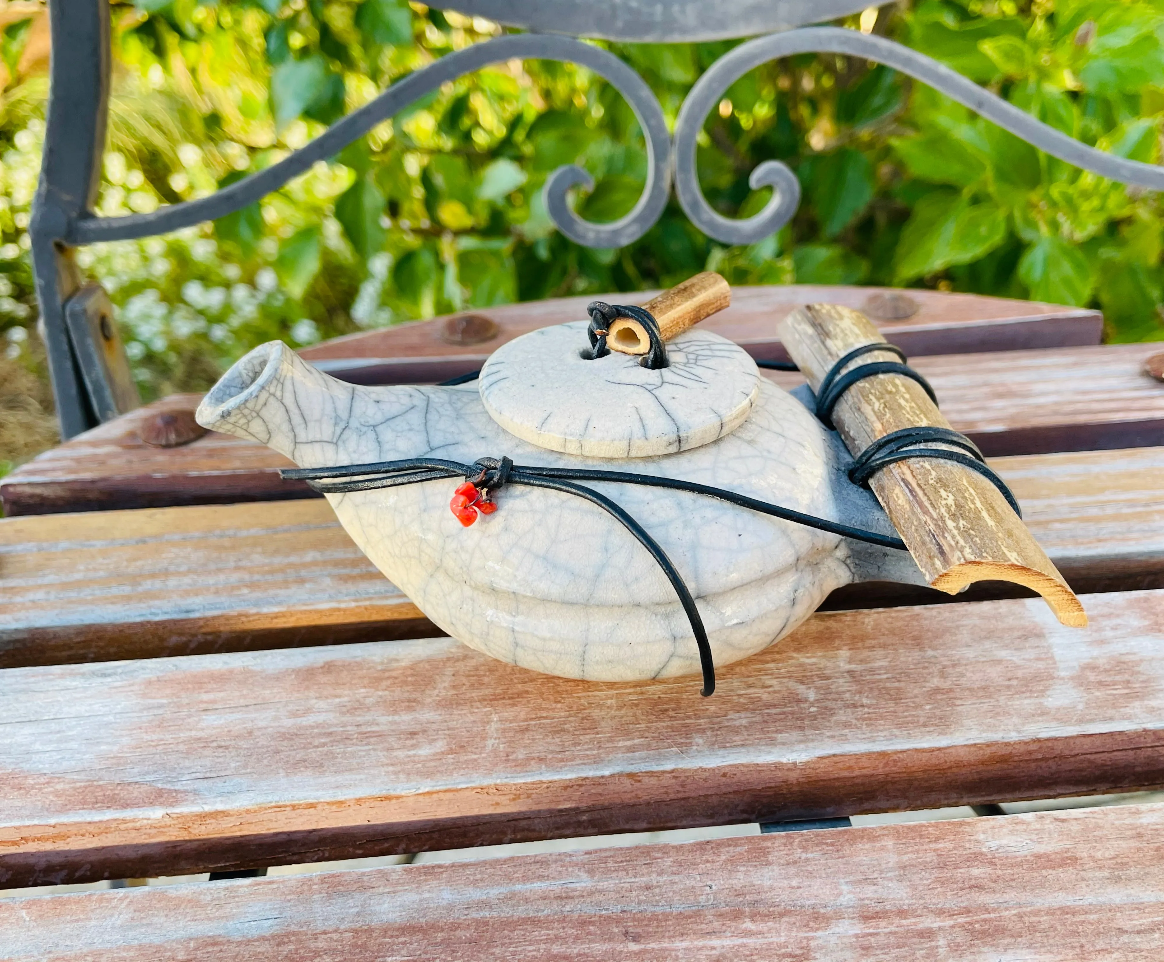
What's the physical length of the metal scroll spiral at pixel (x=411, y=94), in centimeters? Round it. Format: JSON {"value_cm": 23}
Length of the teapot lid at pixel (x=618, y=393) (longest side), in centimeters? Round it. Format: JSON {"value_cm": 7}
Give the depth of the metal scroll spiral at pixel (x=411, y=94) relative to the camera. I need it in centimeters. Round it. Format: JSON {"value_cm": 43}
